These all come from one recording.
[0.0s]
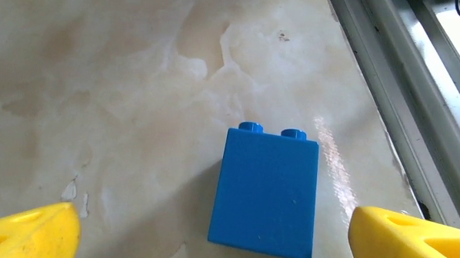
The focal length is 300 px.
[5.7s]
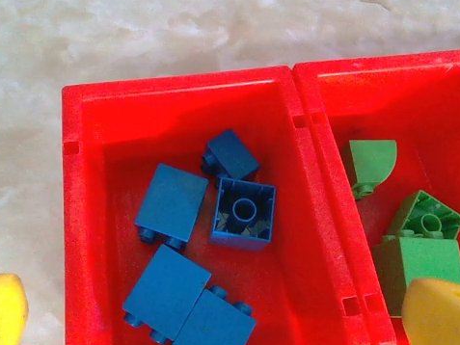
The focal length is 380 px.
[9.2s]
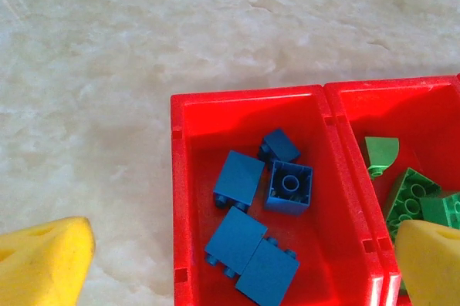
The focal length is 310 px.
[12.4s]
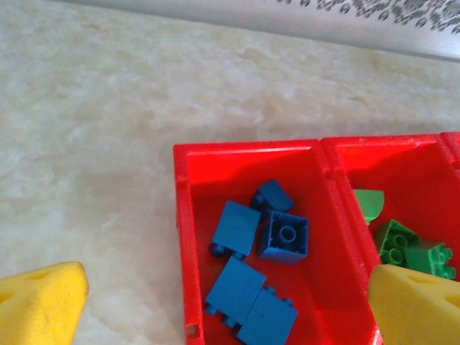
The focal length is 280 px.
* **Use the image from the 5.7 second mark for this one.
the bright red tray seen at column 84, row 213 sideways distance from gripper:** left 57 millimetres
